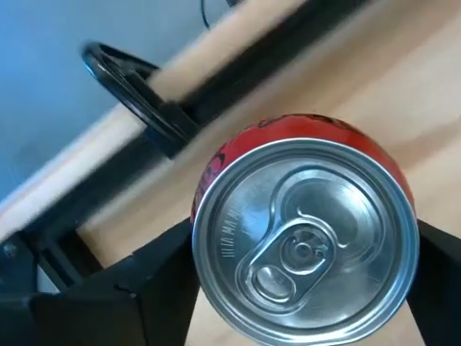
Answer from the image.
Q1. I need the distance between the fingertips and the can at column 306, row 231.
a: 3.2 centimeters b: 8.4 centimeters c: 5.1 centimeters
A1. a

